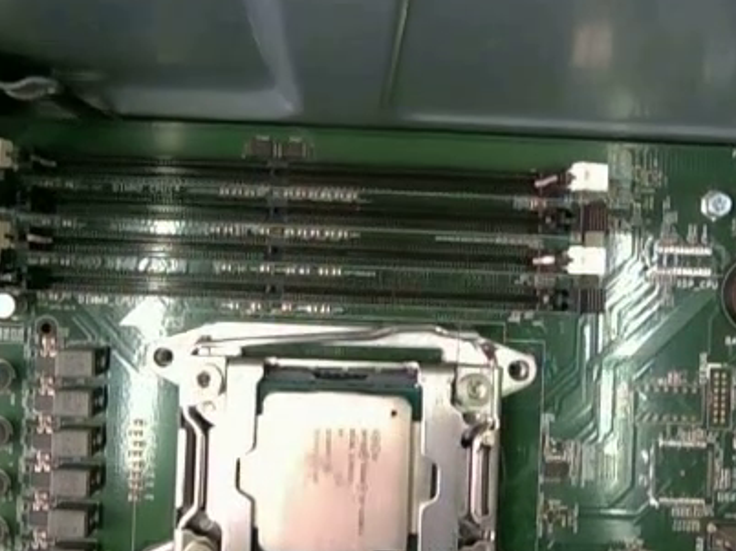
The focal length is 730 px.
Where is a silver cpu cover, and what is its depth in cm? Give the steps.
Pixel: (328, 451)
Endpoints: (179, 461), (497, 475)
Size in pixels = √((497 - 179)² + (475 - 461)²) = 318 px
Physical size ≈ 8.2 cm
Distance from the camera = focal length × physical size / size in pixels = 730 × 8.2 / 318 = 18.8 cm
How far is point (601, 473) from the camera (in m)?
0.193
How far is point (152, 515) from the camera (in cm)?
19.1
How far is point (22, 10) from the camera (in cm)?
13.5
